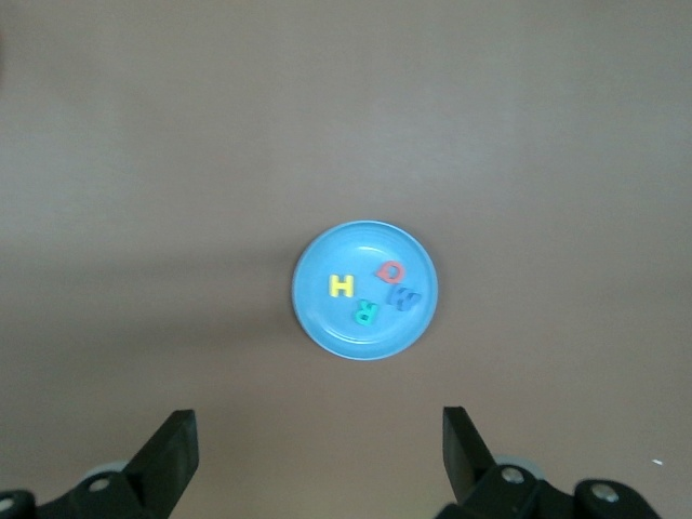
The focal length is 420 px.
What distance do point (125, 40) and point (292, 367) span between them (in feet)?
1.629

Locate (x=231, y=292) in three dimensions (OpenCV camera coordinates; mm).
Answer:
(-166, 45, 595)

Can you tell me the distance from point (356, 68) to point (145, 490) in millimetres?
549

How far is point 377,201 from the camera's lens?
58.2 centimetres

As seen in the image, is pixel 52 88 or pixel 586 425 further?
pixel 586 425

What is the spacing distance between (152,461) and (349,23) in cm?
57.0

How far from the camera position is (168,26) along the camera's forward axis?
541 mm

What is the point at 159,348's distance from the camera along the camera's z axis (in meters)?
0.605

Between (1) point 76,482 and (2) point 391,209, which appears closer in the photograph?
(2) point 391,209

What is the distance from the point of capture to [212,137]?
22.19 inches

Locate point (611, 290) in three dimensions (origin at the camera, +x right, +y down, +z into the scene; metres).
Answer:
(0.386, 0.043, 0.609)

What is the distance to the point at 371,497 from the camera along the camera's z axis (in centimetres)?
65.1

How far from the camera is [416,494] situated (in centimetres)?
65.2

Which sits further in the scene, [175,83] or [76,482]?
[76,482]

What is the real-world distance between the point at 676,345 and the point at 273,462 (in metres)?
0.636

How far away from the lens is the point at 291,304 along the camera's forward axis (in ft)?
1.971

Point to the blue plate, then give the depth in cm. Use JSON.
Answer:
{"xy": [323, 324], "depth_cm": 59.7}

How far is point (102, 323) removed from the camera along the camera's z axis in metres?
0.598
